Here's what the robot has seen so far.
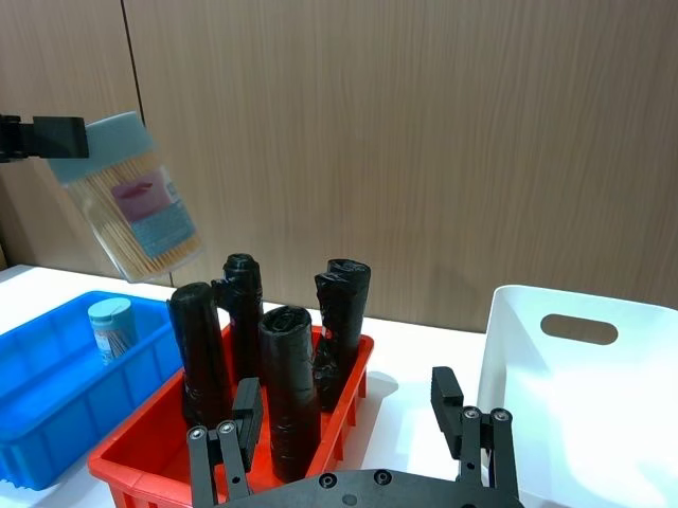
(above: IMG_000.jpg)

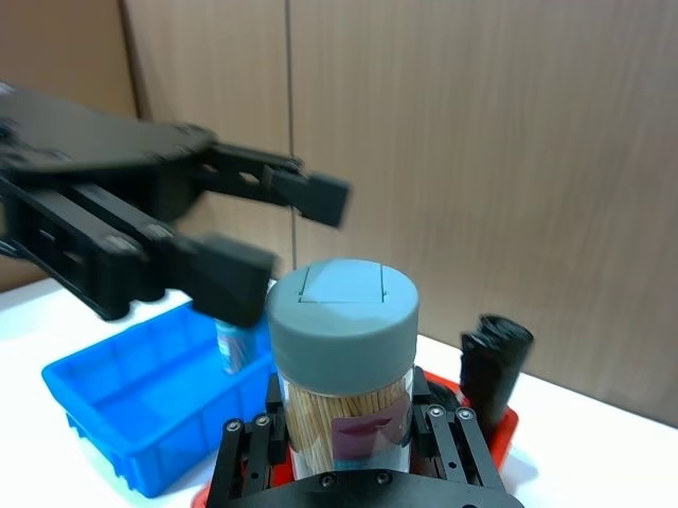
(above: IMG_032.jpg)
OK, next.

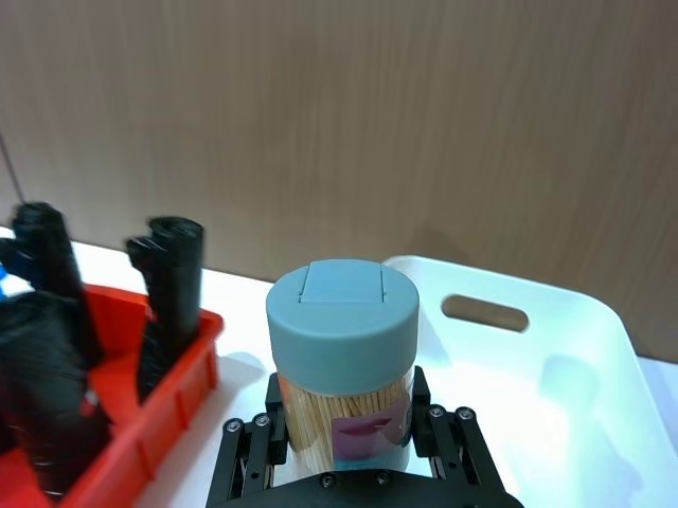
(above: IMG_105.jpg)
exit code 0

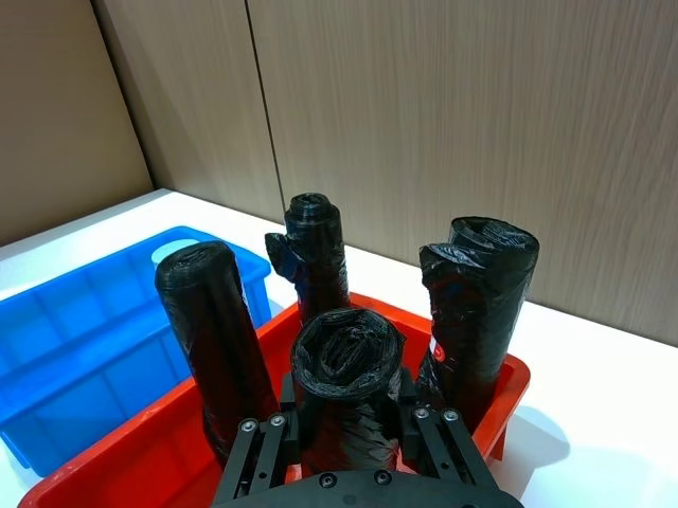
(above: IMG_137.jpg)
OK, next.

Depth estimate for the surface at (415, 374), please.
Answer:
approximately 0.32 m
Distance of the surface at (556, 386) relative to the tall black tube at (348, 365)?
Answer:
approximately 0.27 m
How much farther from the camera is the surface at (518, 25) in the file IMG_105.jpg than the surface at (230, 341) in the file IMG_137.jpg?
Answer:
0.11 m
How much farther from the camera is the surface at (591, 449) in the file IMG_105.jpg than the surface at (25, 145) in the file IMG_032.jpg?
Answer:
0.20 m
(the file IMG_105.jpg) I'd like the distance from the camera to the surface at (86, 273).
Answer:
approximately 0.54 m
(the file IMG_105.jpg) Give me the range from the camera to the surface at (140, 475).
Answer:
approximately 0.29 m
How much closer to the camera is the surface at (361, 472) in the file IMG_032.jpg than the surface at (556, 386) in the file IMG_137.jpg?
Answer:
0.22 m
